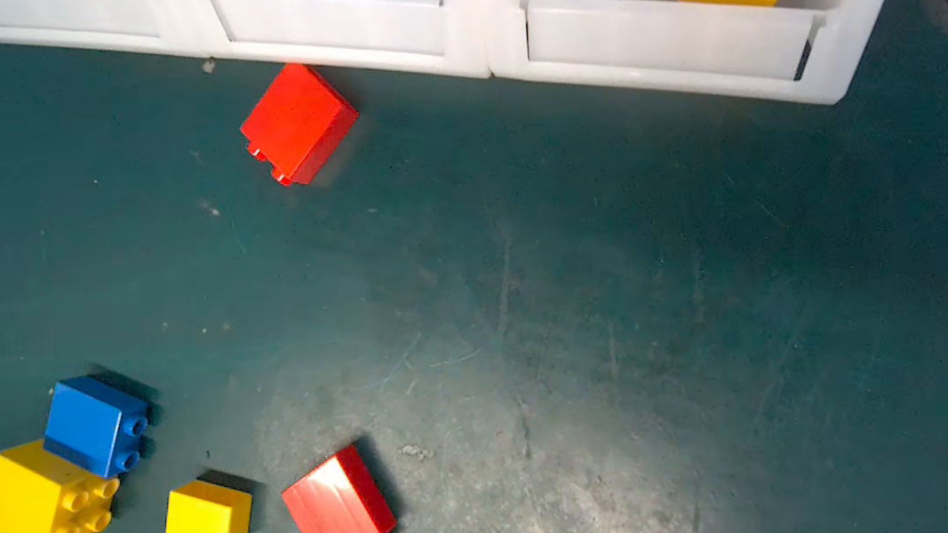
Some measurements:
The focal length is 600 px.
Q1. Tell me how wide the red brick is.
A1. It's about 3.6 centimetres across.

